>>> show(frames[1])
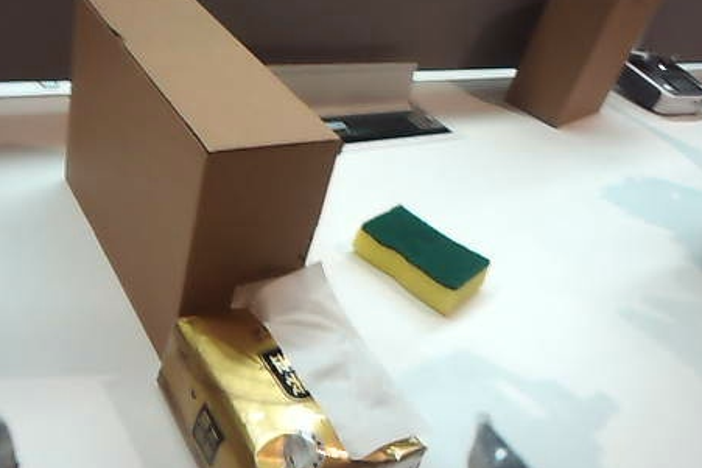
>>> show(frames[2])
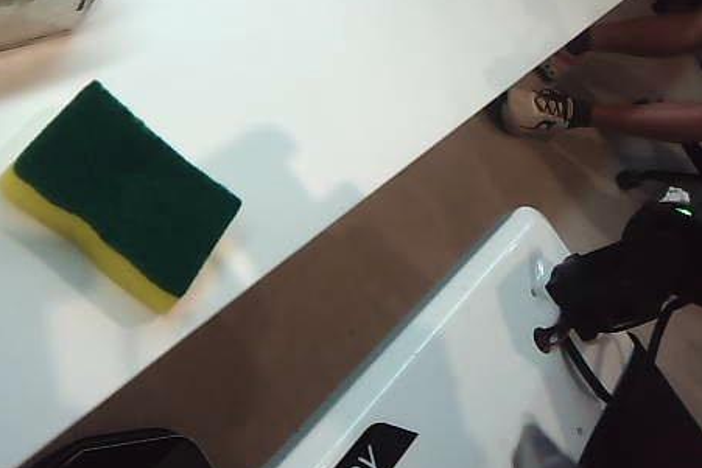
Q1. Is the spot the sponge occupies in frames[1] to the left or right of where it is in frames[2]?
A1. right

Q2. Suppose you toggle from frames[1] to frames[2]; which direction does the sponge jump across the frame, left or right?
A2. left

